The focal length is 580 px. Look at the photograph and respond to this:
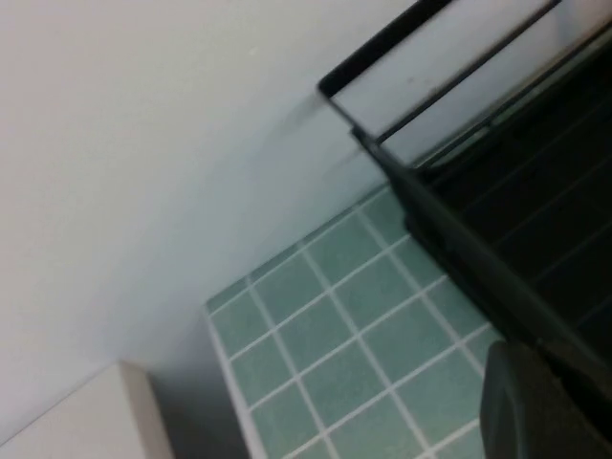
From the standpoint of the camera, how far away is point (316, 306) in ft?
1.45

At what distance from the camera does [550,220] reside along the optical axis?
1.273ft

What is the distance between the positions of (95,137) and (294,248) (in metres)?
0.19

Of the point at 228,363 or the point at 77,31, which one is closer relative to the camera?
the point at 77,31

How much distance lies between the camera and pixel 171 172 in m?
0.37

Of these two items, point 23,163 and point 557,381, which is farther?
point 23,163

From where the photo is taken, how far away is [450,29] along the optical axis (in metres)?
0.39

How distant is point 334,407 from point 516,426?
0.31m

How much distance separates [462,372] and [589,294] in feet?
0.29

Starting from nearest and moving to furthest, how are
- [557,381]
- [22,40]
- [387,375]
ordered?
[557,381] < [22,40] < [387,375]

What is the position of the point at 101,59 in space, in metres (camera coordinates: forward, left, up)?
(0.309, 0.109, 0.092)

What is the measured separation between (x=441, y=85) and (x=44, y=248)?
0.967 ft

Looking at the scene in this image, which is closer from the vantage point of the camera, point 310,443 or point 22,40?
point 22,40

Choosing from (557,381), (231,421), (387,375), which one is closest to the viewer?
(557,381)

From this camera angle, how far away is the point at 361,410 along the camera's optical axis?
0.38 m

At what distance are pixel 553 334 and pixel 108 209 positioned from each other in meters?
0.28

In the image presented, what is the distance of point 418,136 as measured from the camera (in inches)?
17.71

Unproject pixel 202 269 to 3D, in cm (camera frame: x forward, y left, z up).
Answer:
(44.4, 8.1, -2.6)

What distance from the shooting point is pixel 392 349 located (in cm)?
39.0

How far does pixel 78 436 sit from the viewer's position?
19.54 inches

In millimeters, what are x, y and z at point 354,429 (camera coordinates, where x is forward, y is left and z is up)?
(373, -29, -124)

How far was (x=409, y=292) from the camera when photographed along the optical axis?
0.41 meters

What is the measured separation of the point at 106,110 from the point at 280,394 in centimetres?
22.3
